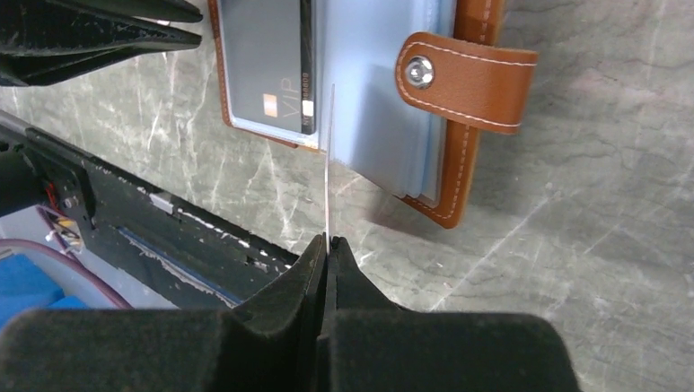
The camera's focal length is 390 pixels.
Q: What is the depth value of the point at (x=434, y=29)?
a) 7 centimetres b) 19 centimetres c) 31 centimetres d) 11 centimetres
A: d)
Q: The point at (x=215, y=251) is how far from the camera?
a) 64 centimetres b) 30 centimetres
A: b)
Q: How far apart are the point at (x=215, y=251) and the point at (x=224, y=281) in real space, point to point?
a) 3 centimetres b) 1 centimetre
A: a)
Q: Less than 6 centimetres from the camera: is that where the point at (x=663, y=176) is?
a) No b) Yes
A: a)
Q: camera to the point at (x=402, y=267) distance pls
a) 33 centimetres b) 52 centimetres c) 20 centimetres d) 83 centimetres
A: c)
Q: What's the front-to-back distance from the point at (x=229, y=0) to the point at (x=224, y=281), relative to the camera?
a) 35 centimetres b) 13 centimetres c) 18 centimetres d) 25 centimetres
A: b)
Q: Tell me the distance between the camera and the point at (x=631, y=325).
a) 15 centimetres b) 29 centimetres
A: a)
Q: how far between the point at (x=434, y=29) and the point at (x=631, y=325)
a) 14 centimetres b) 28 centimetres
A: a)
